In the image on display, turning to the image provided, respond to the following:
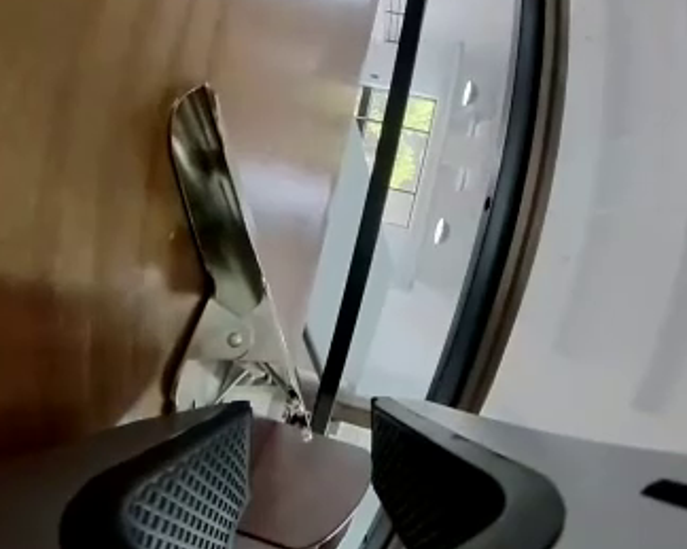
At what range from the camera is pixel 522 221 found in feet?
1.362

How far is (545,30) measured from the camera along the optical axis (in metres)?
0.363

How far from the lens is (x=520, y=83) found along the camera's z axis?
39.2 cm

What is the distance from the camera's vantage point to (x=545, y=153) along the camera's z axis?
396mm

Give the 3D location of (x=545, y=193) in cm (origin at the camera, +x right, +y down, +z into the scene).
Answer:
(28.9, -10.9, 40.8)

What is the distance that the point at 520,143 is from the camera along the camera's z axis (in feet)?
1.328

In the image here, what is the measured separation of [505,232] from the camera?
42.9 cm

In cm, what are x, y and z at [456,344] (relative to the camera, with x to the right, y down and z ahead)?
(17.1, 10.6, 47.0)

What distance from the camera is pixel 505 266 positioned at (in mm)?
428

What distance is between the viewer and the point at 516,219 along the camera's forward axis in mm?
421

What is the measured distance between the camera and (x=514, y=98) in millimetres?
398
